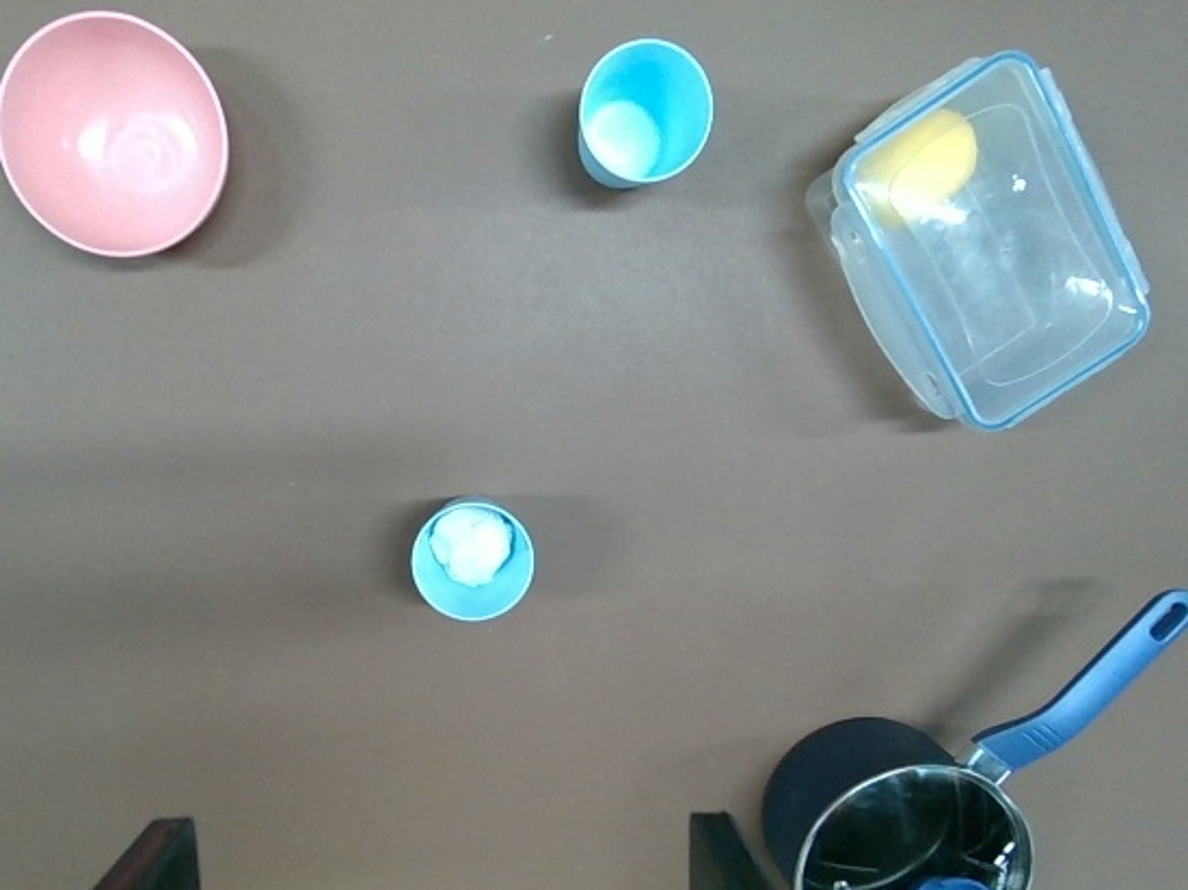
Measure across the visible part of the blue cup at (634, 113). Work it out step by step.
True size ≈ 8.3 cm
Endpoints: (579, 113), (711, 113)
Apparent size = 711 - 579 = 132 px
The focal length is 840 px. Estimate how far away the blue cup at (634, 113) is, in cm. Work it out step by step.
Depth = focal length × true size / apparent size = 840 × 8.3 / 132 = 52.8 cm
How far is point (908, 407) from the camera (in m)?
0.601
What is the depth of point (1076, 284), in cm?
54.1
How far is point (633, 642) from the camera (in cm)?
63.2
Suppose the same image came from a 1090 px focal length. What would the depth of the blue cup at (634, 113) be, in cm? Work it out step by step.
Depth = focal length × true size / apparent size = 1090 × 8.3 / 132 = 68.5 cm
